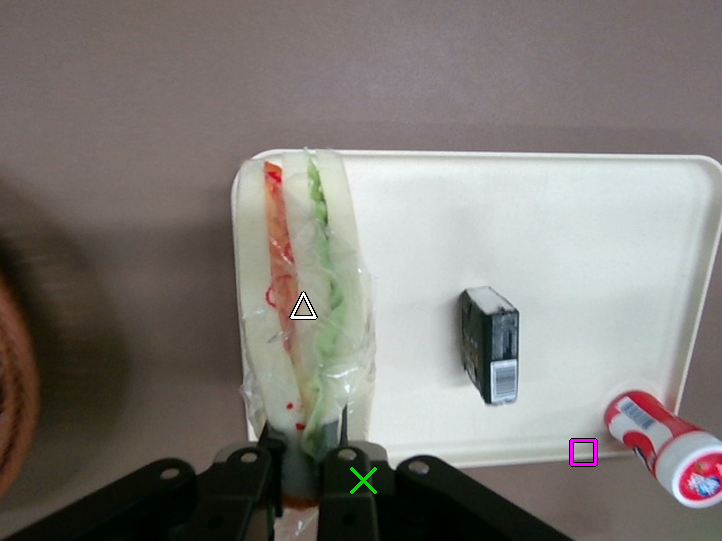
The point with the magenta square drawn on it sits 41.0 centimetres from the camera.
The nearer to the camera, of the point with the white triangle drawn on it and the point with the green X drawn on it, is the point with the green X drawn on it.
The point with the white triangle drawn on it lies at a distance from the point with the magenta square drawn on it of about 38.8 centimetres.
